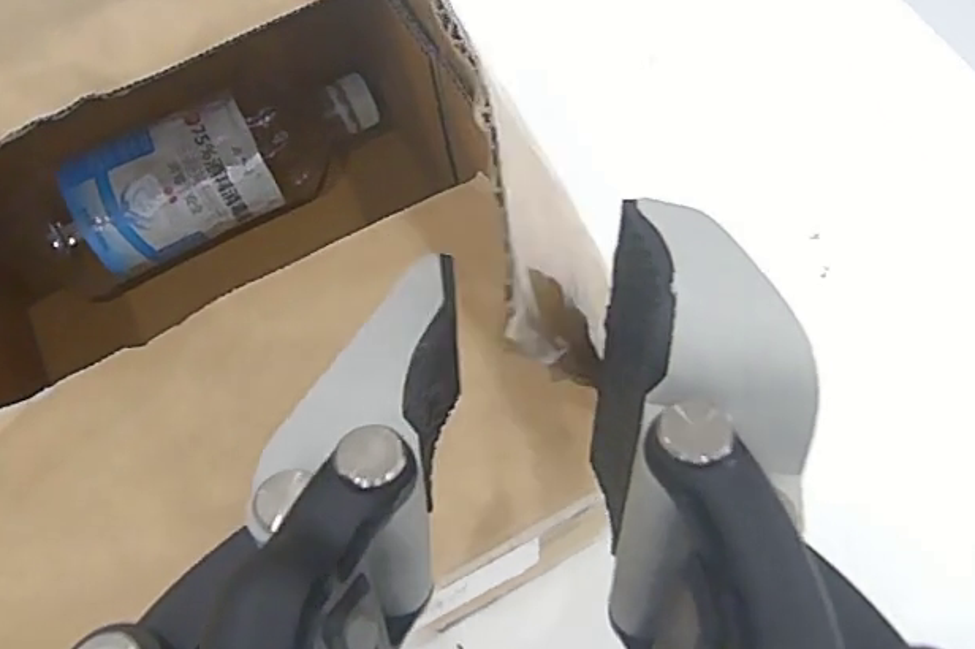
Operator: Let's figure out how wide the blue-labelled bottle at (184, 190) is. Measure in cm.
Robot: I'd estimate 6.1cm.
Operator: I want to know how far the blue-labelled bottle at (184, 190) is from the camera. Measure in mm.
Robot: About 361mm from the camera.
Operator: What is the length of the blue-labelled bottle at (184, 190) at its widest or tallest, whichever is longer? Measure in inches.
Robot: My estimate is 7.1in.
